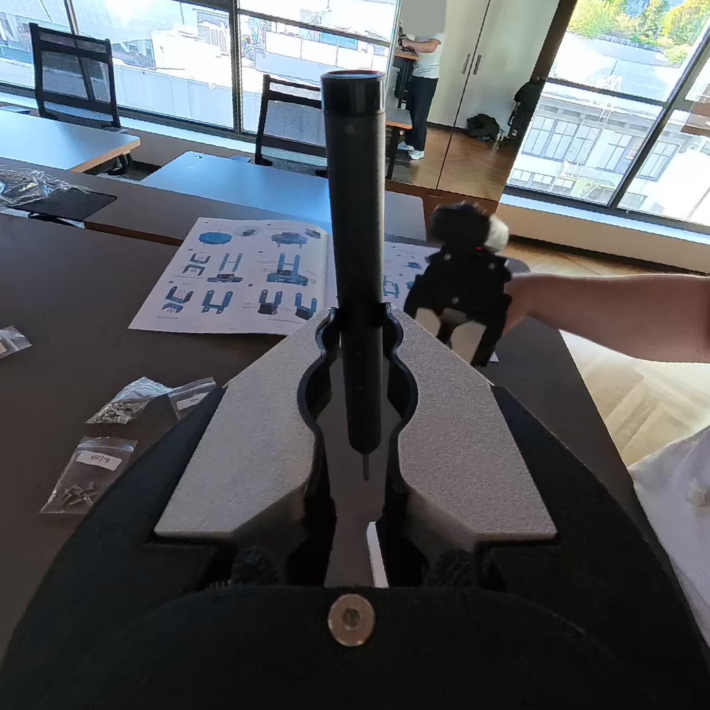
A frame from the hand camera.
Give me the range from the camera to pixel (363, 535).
roughly 11.5 in

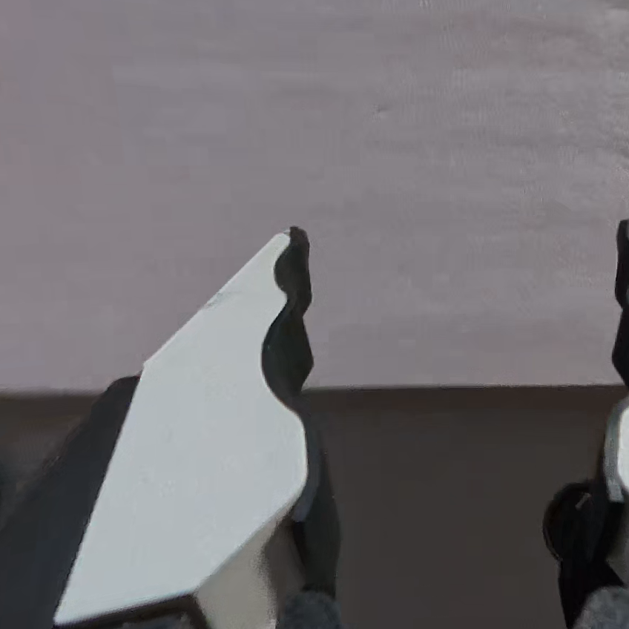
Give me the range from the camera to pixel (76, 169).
roughly 9.8 in

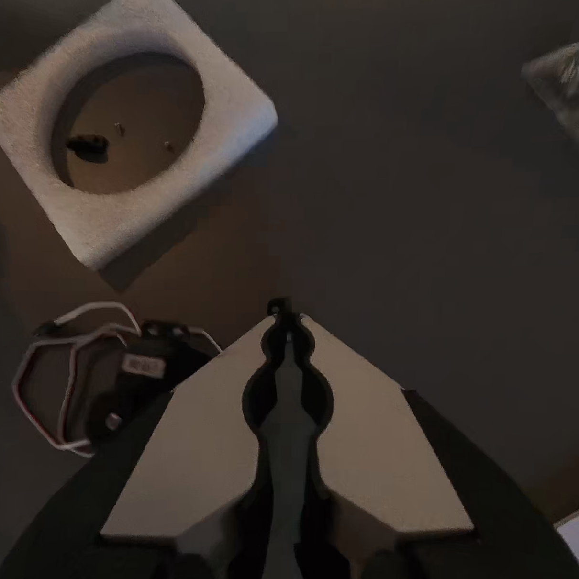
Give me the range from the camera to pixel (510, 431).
roughly 5.5 in

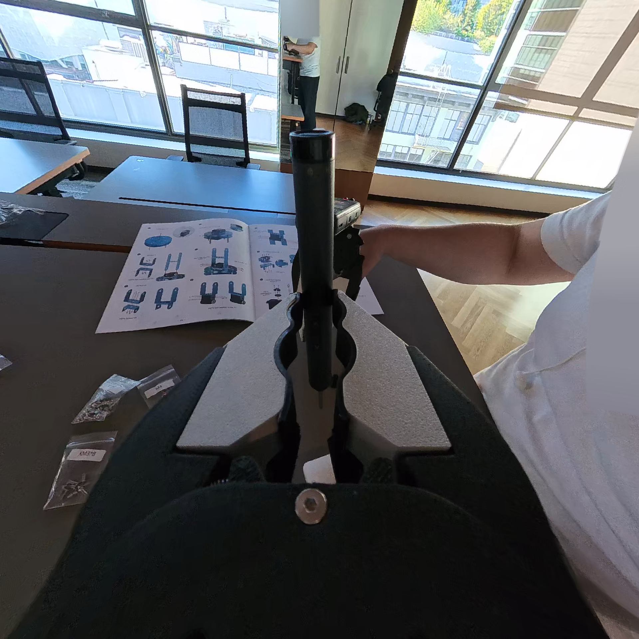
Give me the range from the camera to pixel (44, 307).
roughly 14.5 in

